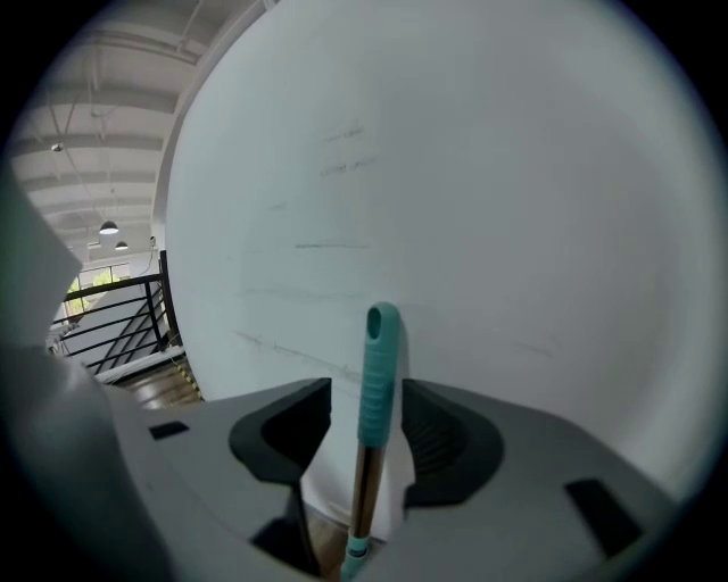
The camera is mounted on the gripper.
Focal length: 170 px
which farther pixel (472, 244) or pixel (414, 324)	pixel (414, 324)
measured depth of the ribbed teal grip at (378, 356)	0.111m
sensor-to-pixel (478, 234) distance	0.088m
pixel (365, 146) z distance from camera	0.106m
pixel (333, 304) depth value	0.141m
closest between pixel (405, 164) and pixel (257, 257)	pixel (405, 164)
